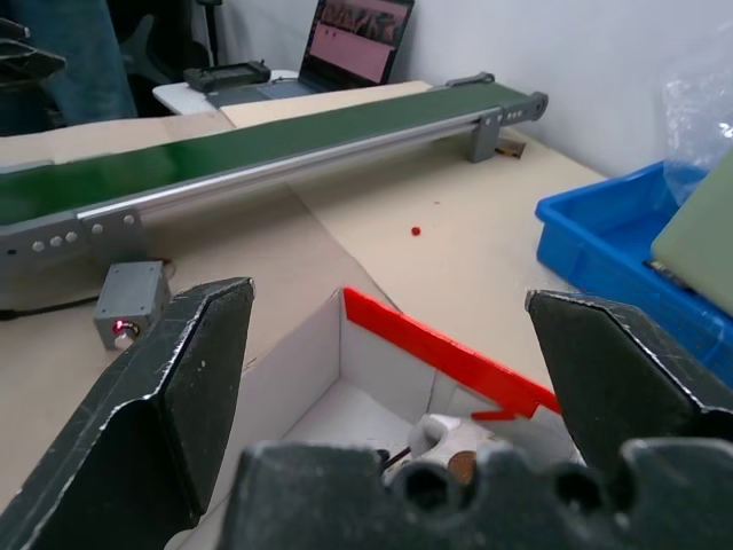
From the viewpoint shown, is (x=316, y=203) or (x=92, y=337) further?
(x=316, y=203)

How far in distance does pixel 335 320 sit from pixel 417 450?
3.42 inches

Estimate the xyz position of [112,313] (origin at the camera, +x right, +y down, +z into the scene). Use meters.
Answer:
(-0.170, 0.026, 0.306)

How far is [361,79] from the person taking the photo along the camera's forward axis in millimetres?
925

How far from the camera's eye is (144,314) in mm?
309

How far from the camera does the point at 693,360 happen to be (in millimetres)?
65

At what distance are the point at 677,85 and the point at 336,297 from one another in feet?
1.573

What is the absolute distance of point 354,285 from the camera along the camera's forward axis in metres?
0.401

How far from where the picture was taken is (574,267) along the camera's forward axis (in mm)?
401

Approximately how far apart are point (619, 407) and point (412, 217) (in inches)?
16.90

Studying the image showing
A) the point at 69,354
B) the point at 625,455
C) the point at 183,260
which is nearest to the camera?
the point at 625,455

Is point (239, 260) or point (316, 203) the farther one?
point (316, 203)

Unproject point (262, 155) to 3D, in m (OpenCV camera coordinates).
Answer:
(-0.095, -0.115, 0.433)

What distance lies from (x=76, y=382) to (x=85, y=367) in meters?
0.013

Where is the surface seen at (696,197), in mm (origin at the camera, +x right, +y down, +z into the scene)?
(238, -55, 319)

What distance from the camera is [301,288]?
1.287 feet

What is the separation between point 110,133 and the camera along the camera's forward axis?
0.595 metres

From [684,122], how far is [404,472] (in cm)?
56.9

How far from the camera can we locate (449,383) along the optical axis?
24.8cm

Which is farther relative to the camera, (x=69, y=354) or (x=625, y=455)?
(x=69, y=354)

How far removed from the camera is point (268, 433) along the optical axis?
263mm

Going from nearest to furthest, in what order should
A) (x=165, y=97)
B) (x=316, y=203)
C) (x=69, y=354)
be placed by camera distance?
(x=69, y=354) → (x=316, y=203) → (x=165, y=97)

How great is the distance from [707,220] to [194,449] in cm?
36.7
